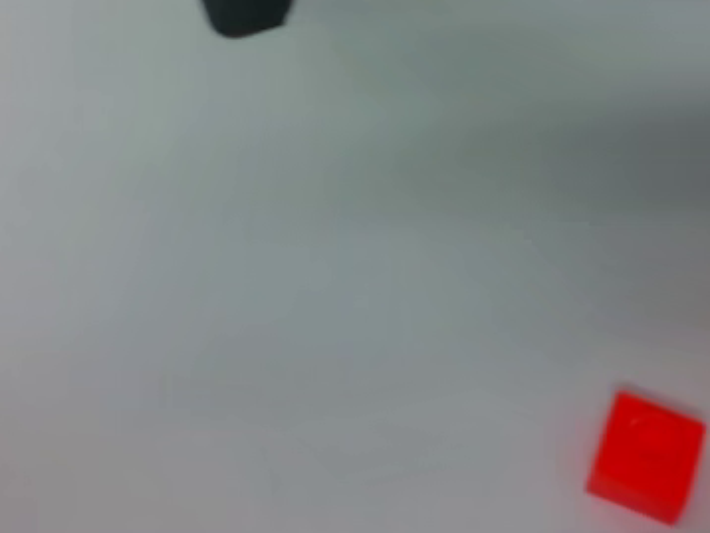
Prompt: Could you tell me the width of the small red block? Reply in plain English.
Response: Roughly 1.6 centimetres.

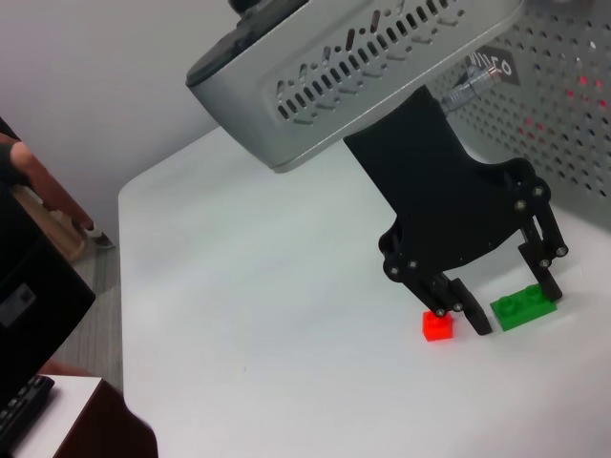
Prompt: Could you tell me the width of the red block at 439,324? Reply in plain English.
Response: Roughly 1.7 centimetres.

